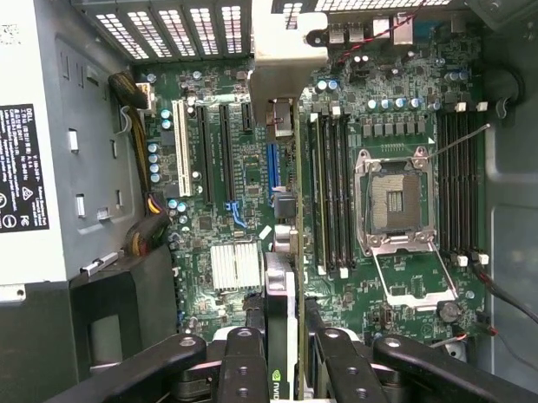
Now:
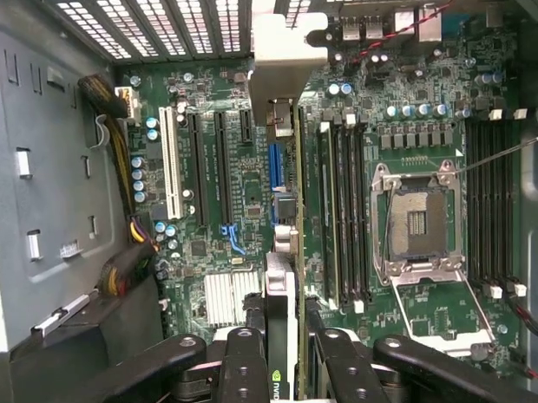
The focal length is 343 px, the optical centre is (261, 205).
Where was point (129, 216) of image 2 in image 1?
[147, 193]
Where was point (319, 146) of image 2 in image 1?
[309, 134]
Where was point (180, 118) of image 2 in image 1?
[190, 110]
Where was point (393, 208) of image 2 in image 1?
[374, 188]
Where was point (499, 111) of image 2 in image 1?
[463, 104]
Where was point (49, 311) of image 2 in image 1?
[91, 259]
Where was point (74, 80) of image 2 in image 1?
[105, 76]
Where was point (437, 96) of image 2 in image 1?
[412, 91]
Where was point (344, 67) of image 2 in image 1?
[331, 66]
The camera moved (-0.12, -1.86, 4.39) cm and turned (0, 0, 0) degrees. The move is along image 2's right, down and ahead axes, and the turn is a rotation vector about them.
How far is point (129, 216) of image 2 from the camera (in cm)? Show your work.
Same point in image 1: (147, 193)
Lens distortion: small
Without the rotation = (147, 193) rotated by (0, 0, 0) degrees = (147, 193)
Parallax in y = 193 - 216 = -23 px
Pixels from centre = 193 - 205 = -12 px
Depth = (focal length · move down - pixels from centre · move ahead) / parallax = (343 · (-1.86) - (-12) · 4.39) / (-23) = (-637.98 - (-52.68)) / (-23) = -585.3 / (-23) = 25.4 cm
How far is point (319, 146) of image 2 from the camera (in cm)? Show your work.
Same point in image 1: (309, 134)
Lens distortion: small
Without the rotation = (309, 134) rotated by (0, 0, 0) degrees = (309, 134)
Parallax in y = 134 - 146 = -12 px
Pixels from centre = 134 - 205 = -71 px
Depth = (focal length · move down - pixels from centre · move ahead) / parallax = (343 · (-1.86) - (-71) · 4.39) / (-12) = (-637.98 - (-311.69)) / (-12) = -326.29 / (-12) = 27.2 cm
